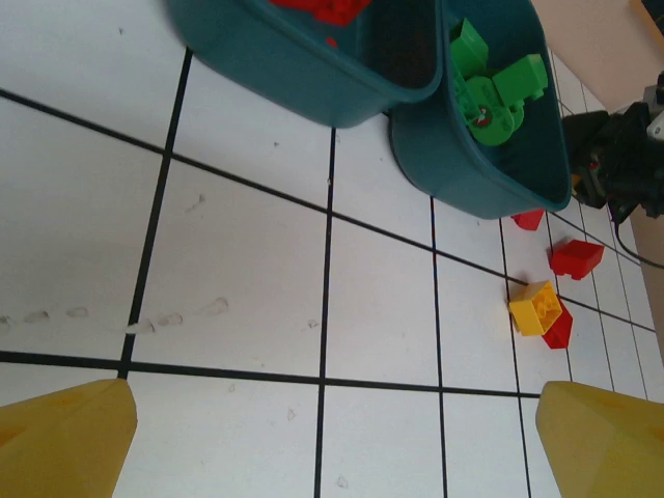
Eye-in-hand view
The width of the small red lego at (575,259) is 4.7 cm.
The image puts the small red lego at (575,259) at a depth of 41.8 cm.
